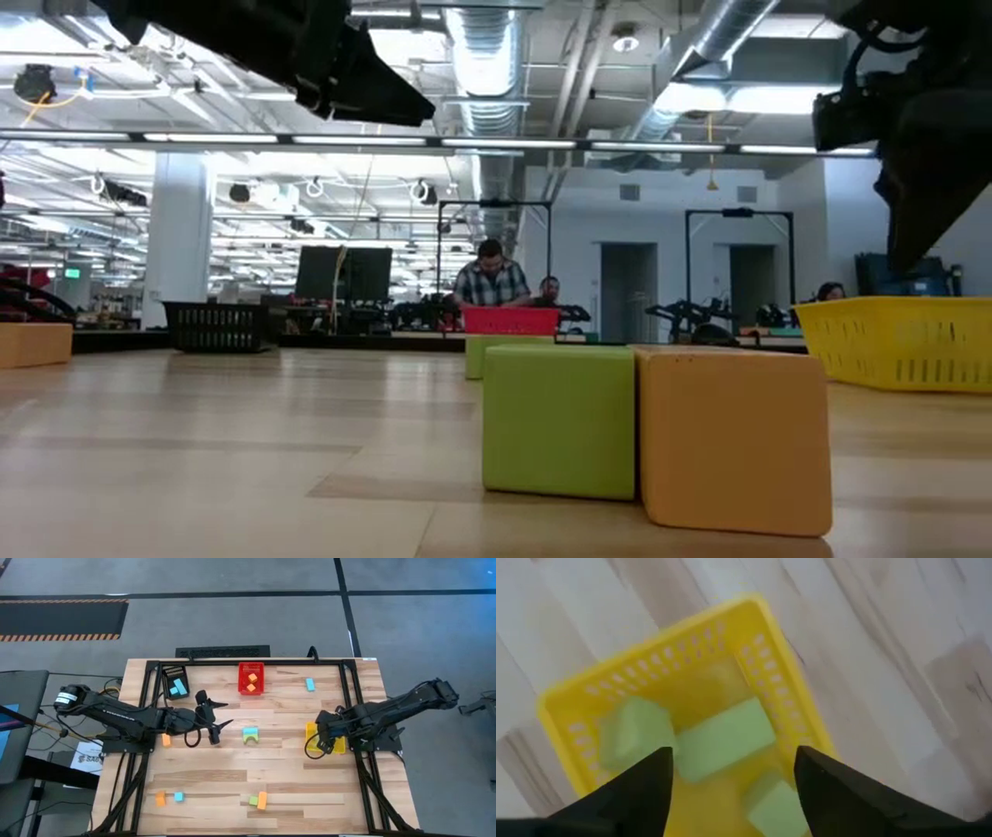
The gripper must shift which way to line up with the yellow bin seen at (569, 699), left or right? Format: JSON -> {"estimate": "left"}
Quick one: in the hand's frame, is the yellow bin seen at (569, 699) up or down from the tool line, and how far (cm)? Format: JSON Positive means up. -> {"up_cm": 0.9}
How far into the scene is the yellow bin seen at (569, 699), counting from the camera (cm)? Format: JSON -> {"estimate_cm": 14.5}
